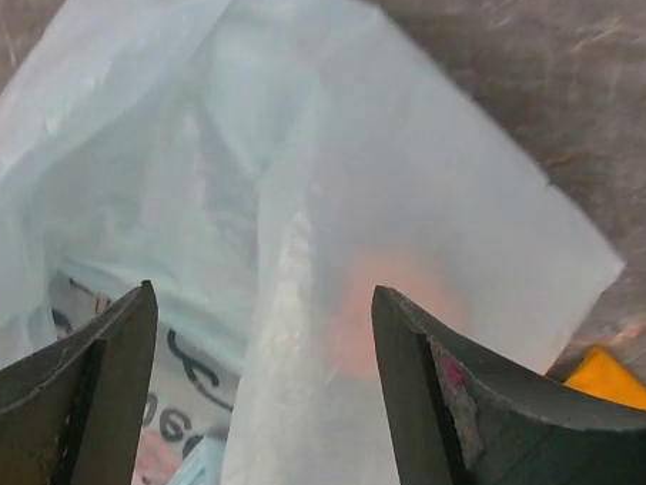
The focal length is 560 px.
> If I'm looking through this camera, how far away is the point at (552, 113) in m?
0.334 m
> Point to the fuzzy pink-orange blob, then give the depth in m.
(422, 286), 0.252 m
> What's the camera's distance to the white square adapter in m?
not visible
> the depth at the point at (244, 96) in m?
0.253 m
